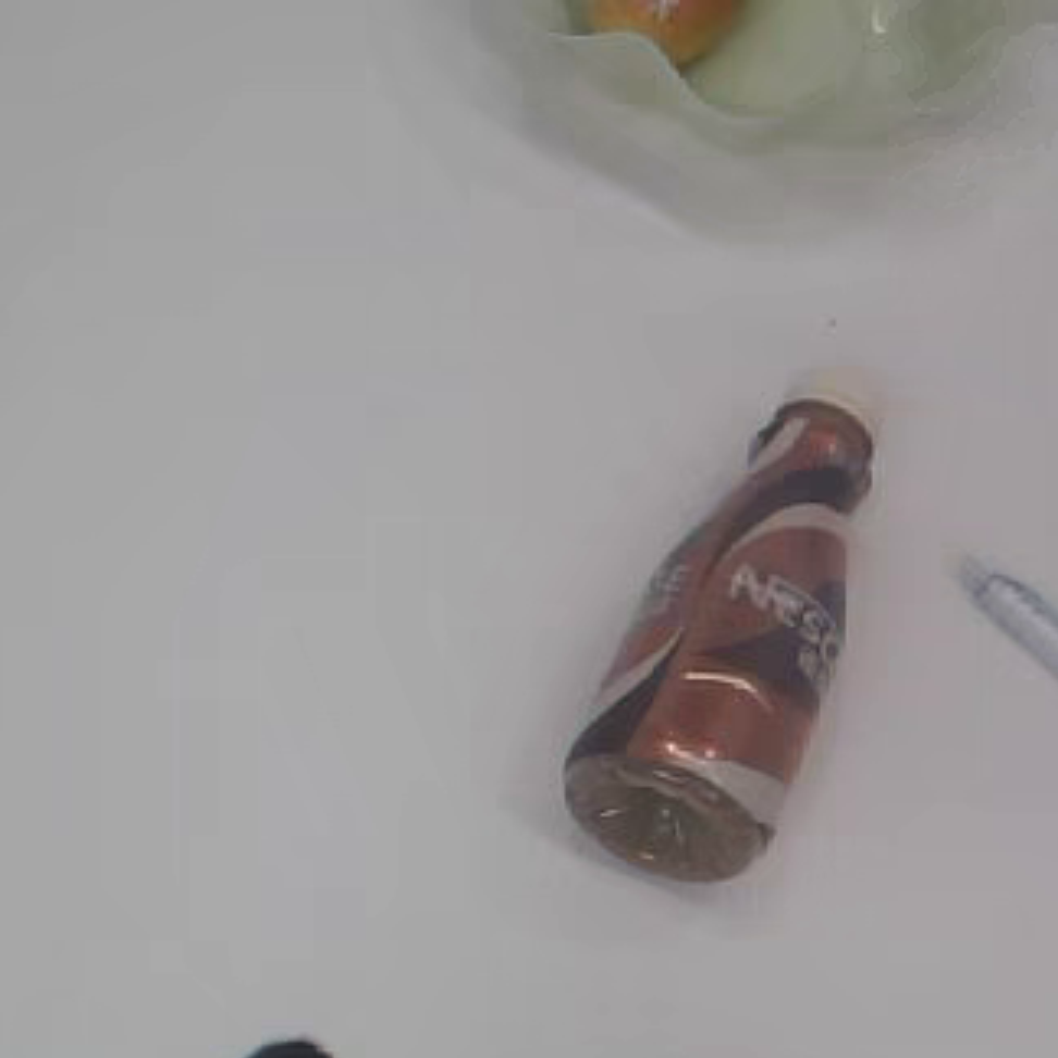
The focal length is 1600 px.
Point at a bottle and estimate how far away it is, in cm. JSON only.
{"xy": [684, 765], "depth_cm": 39.8}
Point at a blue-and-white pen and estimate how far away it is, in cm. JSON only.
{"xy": [1010, 602], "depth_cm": 49.7}
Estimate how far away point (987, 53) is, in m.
0.574
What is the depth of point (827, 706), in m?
0.479
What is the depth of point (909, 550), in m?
0.510
